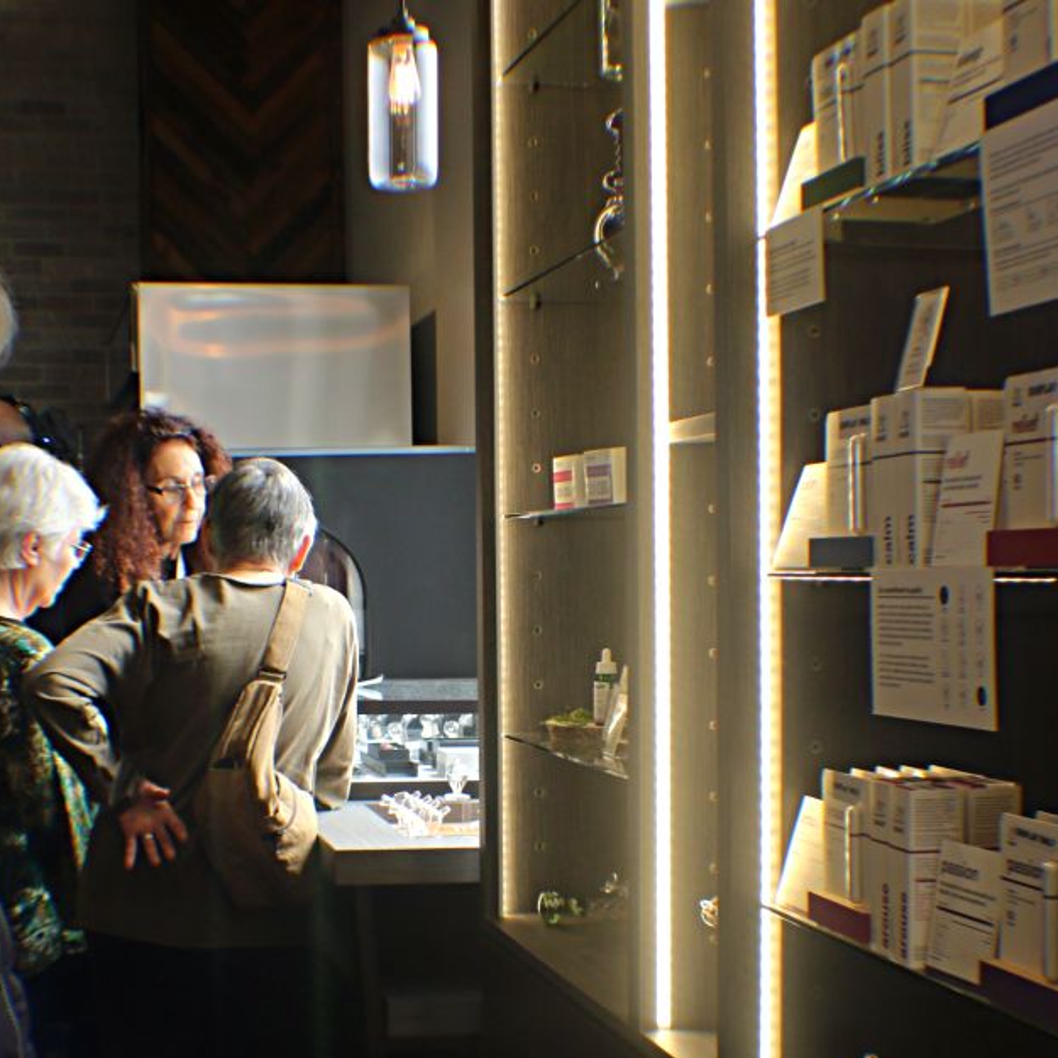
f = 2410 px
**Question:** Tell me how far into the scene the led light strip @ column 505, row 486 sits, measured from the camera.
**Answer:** Looks like 3.394 metres.

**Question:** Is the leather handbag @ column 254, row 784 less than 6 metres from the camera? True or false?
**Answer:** True

